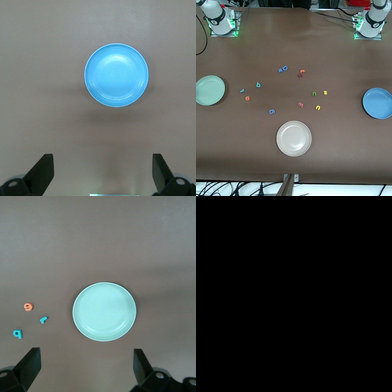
fingertip-to-blue plate @ <116, 75> lateral offset: Right by 0.02 m
the blue plate @ <116, 75> along-axis offset from the fingertips: 0.38 m
